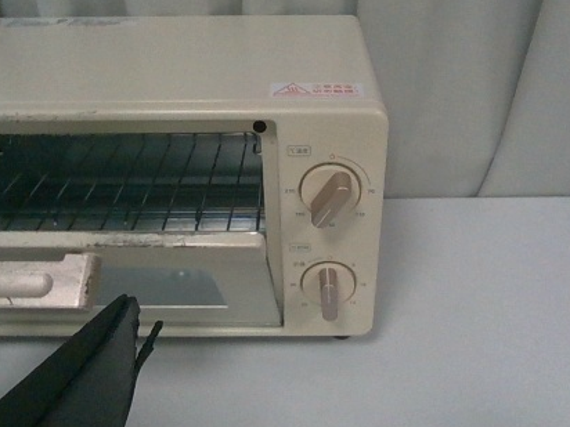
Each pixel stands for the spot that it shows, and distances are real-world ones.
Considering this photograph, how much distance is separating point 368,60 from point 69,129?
195mm

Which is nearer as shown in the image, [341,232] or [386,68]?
[341,232]

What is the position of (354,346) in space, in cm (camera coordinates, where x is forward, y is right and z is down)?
(42.6, 5.3, 10.1)

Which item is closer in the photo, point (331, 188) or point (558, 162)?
point (331, 188)

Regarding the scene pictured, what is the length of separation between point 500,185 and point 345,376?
29.0 cm

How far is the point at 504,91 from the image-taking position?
51.0cm

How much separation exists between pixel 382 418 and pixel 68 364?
1.089ft

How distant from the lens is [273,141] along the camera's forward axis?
1.021ft

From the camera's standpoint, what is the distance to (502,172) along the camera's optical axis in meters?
0.56

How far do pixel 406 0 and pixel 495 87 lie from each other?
128mm

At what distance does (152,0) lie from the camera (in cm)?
45.7

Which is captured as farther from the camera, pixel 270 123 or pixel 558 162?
pixel 558 162

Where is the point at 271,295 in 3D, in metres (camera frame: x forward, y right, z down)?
(0.375, -0.009, 0.054)

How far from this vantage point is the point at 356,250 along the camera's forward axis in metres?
0.35

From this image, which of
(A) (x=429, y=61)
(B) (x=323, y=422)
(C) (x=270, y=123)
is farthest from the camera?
(A) (x=429, y=61)

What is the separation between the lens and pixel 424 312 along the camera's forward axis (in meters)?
0.45

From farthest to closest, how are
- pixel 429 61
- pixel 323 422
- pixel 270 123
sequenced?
pixel 429 61 > pixel 323 422 > pixel 270 123

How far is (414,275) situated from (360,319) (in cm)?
11.8

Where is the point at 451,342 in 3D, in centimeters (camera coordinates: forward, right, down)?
(42.9, 12.8, 9.9)

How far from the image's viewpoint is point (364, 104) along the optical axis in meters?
0.30

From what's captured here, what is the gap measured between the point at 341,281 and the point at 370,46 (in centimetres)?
22.3

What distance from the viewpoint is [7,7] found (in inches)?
19.05

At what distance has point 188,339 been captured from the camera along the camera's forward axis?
434 mm
